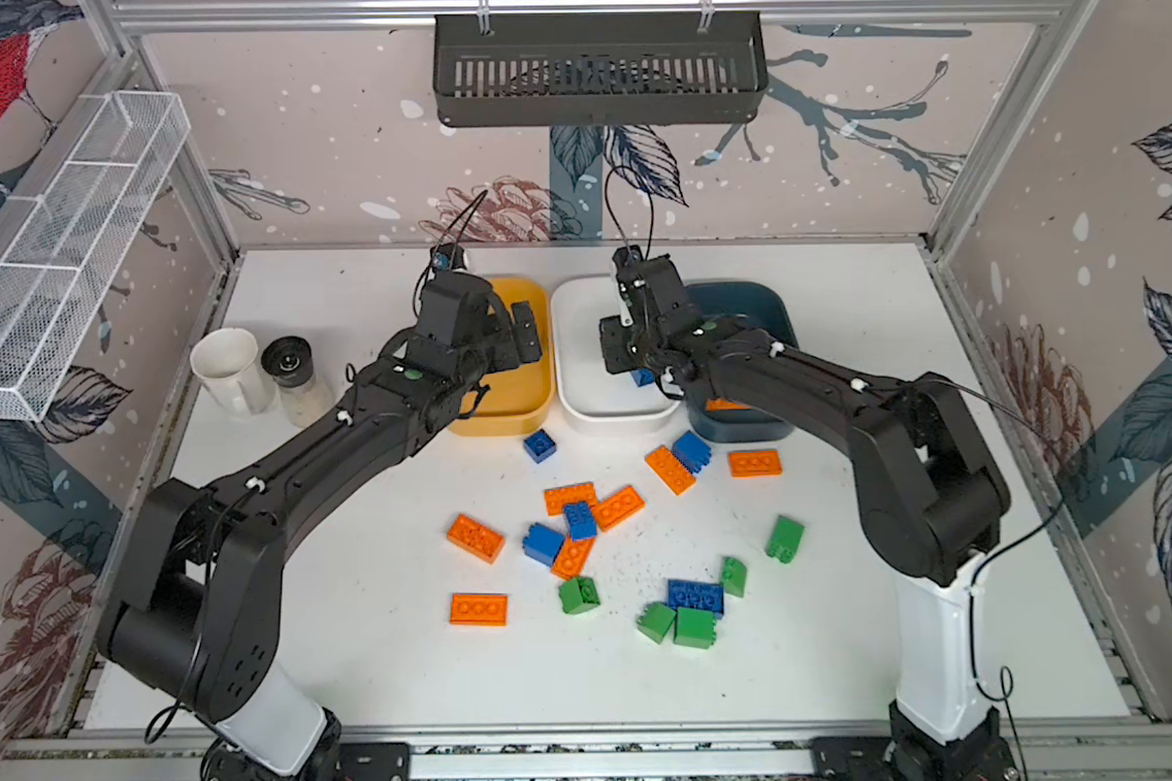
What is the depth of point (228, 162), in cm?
114.5
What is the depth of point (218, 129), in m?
1.09
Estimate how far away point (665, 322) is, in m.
0.78
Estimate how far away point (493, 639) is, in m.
0.84
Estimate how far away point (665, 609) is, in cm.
83.7
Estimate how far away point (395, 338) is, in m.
0.70
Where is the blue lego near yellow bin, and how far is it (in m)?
(540, 444), 0.979 m
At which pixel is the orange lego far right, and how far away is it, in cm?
(741, 463), 97.2 cm
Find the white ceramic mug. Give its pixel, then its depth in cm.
(228, 360), 101.3 cm
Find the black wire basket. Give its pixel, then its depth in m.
(477, 83), 0.952 m
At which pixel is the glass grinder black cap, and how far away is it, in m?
(289, 357), 0.951 m
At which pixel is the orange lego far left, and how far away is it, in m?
(475, 537), 0.905 m
